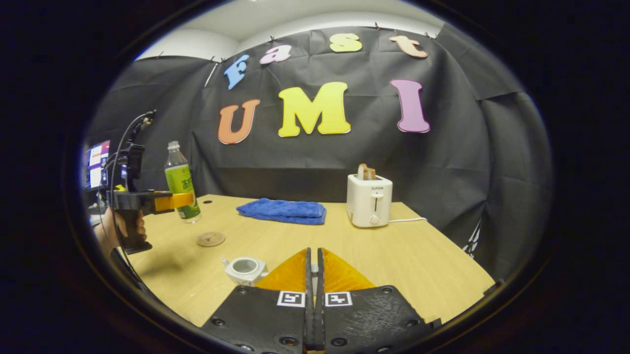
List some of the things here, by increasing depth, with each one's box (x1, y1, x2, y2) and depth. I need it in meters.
- white teapot: [221, 257, 269, 286], 0.207 m
- round wooden coaster: [197, 232, 225, 247], 0.352 m
- white toaster: [346, 175, 393, 228], 0.443 m
- purple letter: [390, 80, 430, 133], 0.520 m
- blue towel: [237, 198, 326, 225], 0.553 m
- yellow letter: [279, 82, 351, 137], 0.643 m
- orange letter: [218, 99, 260, 145], 0.806 m

